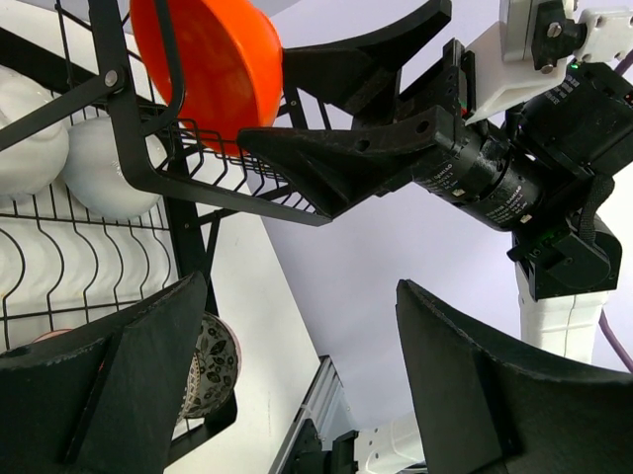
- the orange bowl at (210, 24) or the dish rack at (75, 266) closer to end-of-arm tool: the orange bowl
